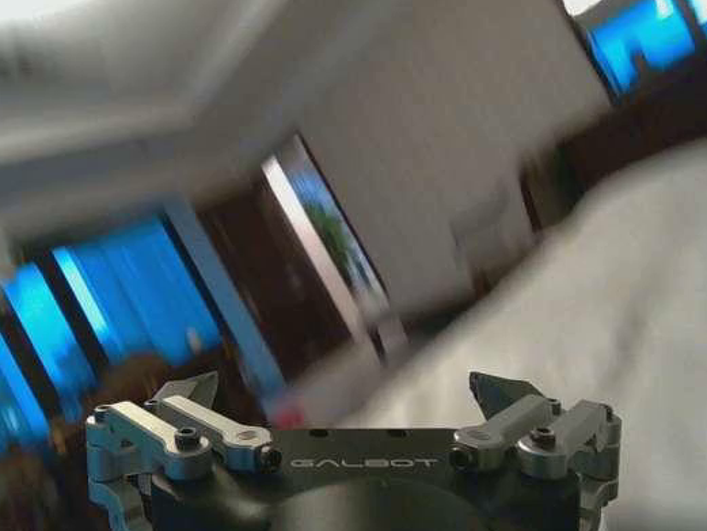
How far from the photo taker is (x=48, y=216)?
4179 mm

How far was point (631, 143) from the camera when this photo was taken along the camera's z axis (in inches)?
111.83

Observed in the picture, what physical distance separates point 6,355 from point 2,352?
0.128 feet

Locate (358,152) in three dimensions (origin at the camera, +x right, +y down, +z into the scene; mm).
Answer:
(40, -962, 4556)

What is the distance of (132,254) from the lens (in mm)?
4888

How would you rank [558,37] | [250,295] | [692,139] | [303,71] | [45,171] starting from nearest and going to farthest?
[692,139] → [558,37] → [45,171] → [303,71] → [250,295]

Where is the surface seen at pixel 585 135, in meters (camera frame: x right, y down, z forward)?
(1.256, -0.709, 2.959)

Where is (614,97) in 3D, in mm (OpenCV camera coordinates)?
(1535, -996, 3223)

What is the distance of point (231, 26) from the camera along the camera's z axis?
348.6cm

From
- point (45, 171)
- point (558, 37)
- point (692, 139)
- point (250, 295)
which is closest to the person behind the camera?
point (692, 139)

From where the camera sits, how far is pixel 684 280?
0.59 meters

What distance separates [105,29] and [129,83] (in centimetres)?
63.7

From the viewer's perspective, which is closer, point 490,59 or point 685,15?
point 685,15

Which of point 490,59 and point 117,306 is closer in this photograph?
point 490,59

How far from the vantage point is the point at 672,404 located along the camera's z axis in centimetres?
38.3

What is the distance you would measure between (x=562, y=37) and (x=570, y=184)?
903 mm

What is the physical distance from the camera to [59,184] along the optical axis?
4065 mm

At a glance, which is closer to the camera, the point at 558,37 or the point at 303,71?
the point at 558,37

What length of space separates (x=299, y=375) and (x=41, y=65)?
339.6 cm

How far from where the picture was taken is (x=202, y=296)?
5123 millimetres

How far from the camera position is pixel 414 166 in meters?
4.27

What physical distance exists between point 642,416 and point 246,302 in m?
4.86

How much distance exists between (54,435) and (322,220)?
9.942 feet
